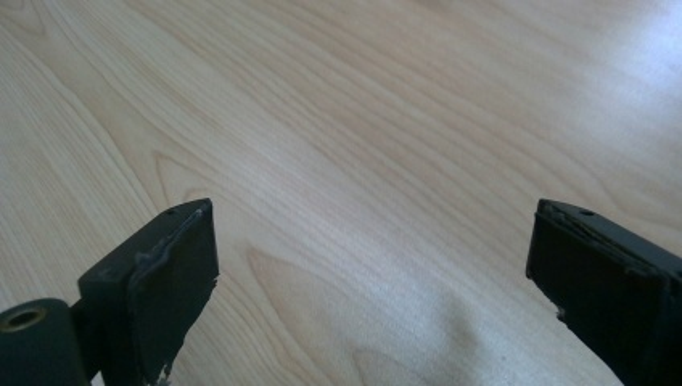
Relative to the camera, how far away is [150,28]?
22.4 centimetres

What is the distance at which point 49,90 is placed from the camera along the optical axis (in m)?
0.195

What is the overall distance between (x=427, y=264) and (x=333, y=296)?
39 mm

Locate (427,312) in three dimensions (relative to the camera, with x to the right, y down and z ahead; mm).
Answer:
(32, 44, 128)

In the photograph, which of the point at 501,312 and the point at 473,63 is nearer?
the point at 501,312

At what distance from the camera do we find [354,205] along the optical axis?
5.99 inches

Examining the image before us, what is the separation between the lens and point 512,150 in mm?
165

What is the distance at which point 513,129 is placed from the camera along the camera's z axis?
0.172 m

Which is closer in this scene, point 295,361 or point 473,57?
point 295,361

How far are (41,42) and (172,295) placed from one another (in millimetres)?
243

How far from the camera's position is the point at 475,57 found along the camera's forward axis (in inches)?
7.90

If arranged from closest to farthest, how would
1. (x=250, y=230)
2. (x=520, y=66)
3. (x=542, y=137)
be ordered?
(x=250, y=230) → (x=542, y=137) → (x=520, y=66)

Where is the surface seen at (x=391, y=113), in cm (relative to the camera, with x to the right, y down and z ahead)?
(2.6, -4.1, 17.9)

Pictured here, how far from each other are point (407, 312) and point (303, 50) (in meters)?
0.158

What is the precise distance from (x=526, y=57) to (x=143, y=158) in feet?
0.700

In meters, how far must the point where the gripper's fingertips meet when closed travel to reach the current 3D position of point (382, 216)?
0.038

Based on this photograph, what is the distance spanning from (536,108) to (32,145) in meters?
0.256

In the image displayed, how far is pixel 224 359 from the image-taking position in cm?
12.2

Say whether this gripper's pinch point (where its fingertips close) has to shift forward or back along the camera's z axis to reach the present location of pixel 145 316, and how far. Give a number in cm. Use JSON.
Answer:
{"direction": "back", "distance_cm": 5.0}

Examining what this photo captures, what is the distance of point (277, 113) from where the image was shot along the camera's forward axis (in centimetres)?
18.1

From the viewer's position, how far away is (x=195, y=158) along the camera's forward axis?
16.7 centimetres

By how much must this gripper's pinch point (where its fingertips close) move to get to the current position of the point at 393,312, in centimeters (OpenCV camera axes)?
(1.1, 3.8, 1.6)

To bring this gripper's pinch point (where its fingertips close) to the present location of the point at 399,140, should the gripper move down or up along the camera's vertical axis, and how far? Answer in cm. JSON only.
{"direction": "up", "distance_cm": 3.2}

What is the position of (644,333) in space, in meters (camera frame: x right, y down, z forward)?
(0.055, 0.025, 0.062)

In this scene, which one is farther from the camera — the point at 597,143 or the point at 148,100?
the point at 148,100

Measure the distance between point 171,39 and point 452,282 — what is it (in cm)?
21.4

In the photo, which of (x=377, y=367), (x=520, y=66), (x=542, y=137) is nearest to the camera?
(x=377, y=367)
